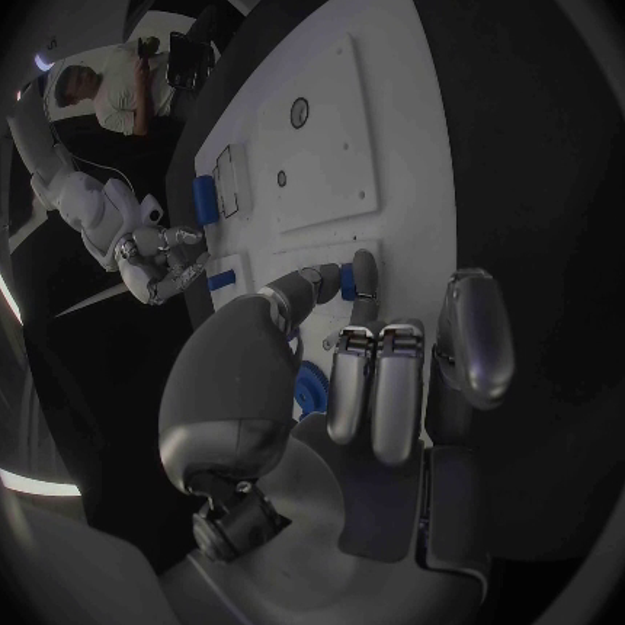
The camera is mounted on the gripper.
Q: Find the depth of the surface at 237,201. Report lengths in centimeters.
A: 21.7
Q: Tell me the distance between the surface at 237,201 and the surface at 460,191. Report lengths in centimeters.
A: 22.7
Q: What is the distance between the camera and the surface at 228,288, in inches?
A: 12.2
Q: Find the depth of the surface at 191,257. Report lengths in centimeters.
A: 45.2
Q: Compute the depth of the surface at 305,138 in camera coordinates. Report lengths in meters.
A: 0.147
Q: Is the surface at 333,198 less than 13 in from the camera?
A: Yes
